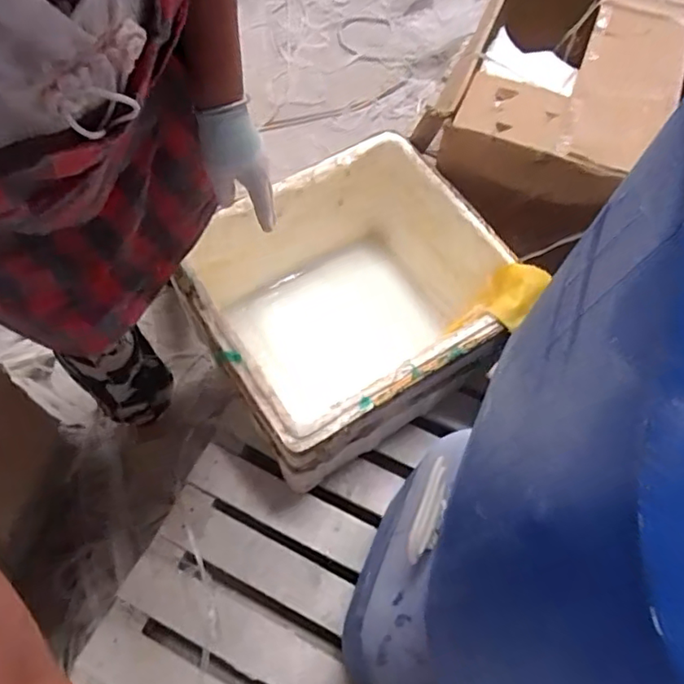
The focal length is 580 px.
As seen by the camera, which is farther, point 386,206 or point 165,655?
point 386,206

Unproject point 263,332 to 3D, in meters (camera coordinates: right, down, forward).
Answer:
(-0.140, -0.017, 1.026)

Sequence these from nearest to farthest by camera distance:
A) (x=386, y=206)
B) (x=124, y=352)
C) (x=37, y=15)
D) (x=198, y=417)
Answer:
(x=37, y=15) < (x=124, y=352) < (x=386, y=206) < (x=198, y=417)

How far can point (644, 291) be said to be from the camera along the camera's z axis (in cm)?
18.7

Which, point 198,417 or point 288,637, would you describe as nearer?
point 288,637

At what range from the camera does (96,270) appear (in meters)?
0.585

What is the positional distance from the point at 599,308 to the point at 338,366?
822 mm

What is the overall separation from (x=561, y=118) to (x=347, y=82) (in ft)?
2.298

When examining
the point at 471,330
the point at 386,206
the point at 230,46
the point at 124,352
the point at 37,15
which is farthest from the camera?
the point at 386,206

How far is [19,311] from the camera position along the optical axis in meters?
0.562

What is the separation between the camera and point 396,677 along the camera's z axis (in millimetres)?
522

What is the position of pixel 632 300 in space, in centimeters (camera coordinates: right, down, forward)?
(9.7, -1.4, 19.4)

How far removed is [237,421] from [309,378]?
148mm

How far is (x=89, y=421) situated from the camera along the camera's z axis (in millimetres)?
1035

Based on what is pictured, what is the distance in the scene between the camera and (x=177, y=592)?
0.874 metres

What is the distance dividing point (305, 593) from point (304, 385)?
0.339m

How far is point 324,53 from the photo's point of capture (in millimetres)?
1391

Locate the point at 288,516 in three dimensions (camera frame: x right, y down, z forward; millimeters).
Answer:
(-87, 286, 945)

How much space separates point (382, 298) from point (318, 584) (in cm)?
48.7

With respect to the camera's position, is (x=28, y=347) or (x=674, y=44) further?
(x=28, y=347)

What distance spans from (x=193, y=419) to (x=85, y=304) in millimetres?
516

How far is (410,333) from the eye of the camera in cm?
102.3

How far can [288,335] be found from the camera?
1035 mm
